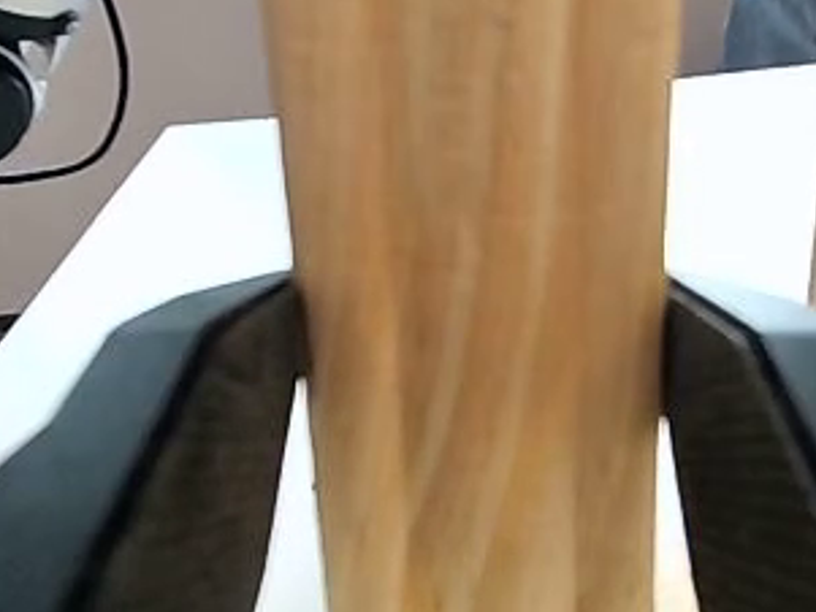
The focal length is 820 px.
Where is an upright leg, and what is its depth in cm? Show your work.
Position in the image: (470, 231)
Edge pixels: (294, 230), (662, 230)
Size in the image = 662 - 294 = 368 px
Physical size ~ 4.1 cm
Depth = focal length * physical size / size in the image = 820 * 4.1 / 368 = 9.1 cm
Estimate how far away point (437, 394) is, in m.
0.095
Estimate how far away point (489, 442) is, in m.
0.096
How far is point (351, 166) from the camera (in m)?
0.089
